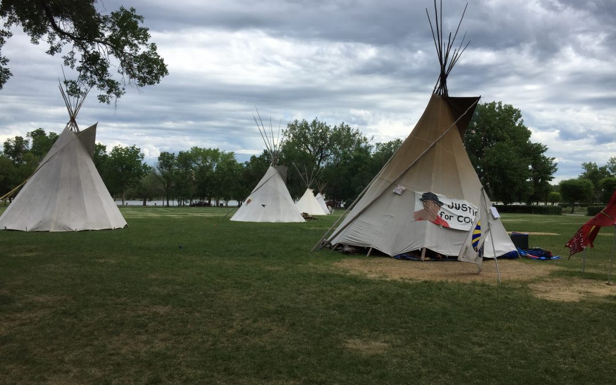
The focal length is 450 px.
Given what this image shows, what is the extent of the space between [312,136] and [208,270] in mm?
68362

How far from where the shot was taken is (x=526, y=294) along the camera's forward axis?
8664 mm

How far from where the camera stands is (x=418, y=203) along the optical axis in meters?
13.6

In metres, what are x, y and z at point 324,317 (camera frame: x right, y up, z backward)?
(0.26, -1.91, -6.85)

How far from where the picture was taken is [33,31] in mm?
10383

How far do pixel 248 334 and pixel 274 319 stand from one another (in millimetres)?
775

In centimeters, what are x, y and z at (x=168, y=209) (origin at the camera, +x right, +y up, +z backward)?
(-1690, -207, -5434)

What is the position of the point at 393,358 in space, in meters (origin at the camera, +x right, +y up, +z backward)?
(0.99, -1.91, -5.17)

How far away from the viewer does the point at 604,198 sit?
6169 centimetres

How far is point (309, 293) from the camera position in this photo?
845cm

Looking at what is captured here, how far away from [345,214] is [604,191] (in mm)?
59655

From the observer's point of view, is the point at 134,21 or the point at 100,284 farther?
the point at 134,21

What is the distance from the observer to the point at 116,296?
806 centimetres

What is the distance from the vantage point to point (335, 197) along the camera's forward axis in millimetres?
77625

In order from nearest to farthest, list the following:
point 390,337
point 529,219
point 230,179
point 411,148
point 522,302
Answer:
point 390,337
point 522,302
point 411,148
point 529,219
point 230,179

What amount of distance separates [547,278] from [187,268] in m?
8.51

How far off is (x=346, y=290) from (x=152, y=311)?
3.62m

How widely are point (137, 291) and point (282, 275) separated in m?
3.19

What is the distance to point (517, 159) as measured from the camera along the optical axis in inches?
2178

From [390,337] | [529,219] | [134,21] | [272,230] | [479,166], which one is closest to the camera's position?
[390,337]

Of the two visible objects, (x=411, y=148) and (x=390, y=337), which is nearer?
(x=390, y=337)

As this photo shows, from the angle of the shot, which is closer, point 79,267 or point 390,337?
point 390,337

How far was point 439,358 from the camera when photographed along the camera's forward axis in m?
5.18
